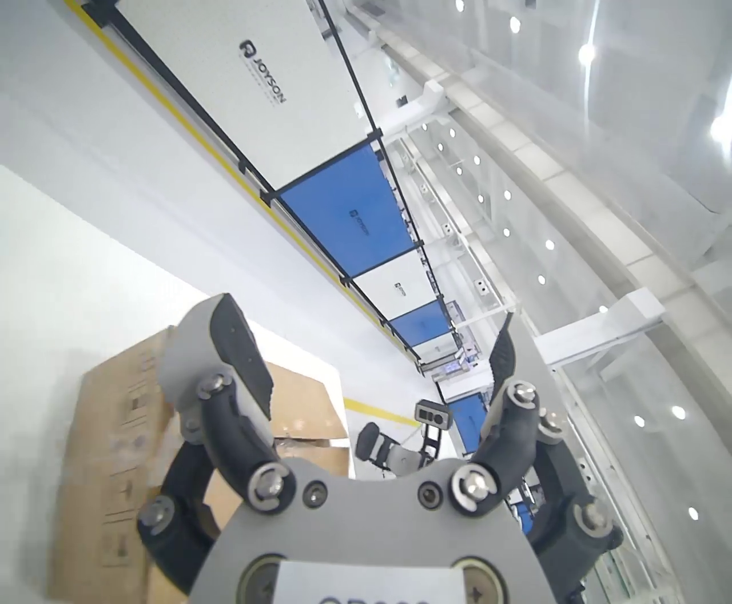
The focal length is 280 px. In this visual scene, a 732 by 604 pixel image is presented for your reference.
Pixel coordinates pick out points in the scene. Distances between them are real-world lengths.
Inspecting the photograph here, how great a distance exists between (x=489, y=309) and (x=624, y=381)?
273.6 centimetres

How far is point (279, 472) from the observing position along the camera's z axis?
0.06m

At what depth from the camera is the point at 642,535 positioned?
4283 millimetres

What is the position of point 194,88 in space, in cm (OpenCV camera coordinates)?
(-120.5, -143.4, 173.0)

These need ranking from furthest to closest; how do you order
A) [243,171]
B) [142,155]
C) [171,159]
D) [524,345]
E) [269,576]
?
[243,171] → [171,159] → [142,155] → [524,345] → [269,576]

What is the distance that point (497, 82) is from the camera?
4795 mm

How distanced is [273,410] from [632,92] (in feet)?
16.15

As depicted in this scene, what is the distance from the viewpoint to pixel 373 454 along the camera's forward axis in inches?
17.50

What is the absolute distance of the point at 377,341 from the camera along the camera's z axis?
4.10 m

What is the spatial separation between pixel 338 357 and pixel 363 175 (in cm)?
172.8

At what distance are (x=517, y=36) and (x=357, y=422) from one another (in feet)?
19.41

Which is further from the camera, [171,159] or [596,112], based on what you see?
[596,112]

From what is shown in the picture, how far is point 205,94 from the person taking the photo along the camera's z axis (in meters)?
1.77

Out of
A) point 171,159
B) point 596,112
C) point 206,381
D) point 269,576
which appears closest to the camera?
point 269,576

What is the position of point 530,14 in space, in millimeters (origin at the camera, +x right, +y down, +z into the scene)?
(2247, -4132, 3510)

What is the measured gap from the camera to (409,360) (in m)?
5.56

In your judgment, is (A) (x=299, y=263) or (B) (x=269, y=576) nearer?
(B) (x=269, y=576)

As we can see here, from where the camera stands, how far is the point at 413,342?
223.52 inches

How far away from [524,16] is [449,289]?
4.67m

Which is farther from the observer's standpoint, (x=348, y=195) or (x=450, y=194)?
(x=450, y=194)

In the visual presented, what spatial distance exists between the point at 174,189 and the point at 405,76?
6.69 m

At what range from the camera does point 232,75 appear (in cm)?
172.4

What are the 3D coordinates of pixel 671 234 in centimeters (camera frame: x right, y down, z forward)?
(398.1, -90.7, 334.5)
